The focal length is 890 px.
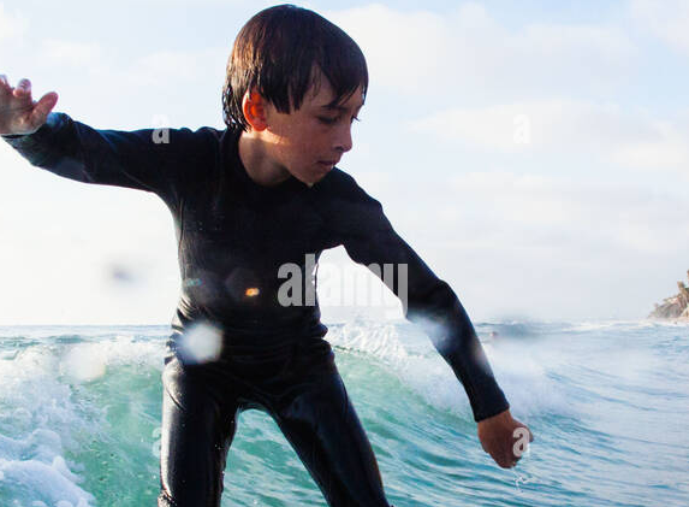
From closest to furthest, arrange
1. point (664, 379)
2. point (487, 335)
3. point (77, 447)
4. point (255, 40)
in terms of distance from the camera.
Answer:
1. point (255, 40)
2. point (77, 447)
3. point (664, 379)
4. point (487, 335)

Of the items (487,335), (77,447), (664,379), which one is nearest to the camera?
(77,447)

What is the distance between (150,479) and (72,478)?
68 centimetres

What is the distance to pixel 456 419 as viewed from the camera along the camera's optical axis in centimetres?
1123

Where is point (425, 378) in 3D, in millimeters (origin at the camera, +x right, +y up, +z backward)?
(1111, -1737, -12131)

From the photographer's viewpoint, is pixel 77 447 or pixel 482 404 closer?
pixel 482 404

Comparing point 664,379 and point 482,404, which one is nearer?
point 482,404

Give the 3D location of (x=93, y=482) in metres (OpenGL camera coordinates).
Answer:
(-1.68, -1.53, -5.80)

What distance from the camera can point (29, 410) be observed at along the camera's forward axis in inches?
252

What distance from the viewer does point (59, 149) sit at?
2459mm

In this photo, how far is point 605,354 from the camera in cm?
2554

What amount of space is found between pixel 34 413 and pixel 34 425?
21 cm

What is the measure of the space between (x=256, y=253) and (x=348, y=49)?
65 centimetres

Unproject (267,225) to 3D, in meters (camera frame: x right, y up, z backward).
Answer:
(-0.23, 0.08, -2.66)

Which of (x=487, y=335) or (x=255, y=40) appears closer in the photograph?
(x=255, y=40)

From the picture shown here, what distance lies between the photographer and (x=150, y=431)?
7.13 metres

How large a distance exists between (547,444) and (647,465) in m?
1.44

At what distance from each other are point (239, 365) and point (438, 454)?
7.03m

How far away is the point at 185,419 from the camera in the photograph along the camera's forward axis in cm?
271

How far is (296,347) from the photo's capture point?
275cm

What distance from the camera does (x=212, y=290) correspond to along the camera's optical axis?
2706 millimetres

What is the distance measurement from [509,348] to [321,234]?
18604 millimetres

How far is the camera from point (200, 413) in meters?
2.73
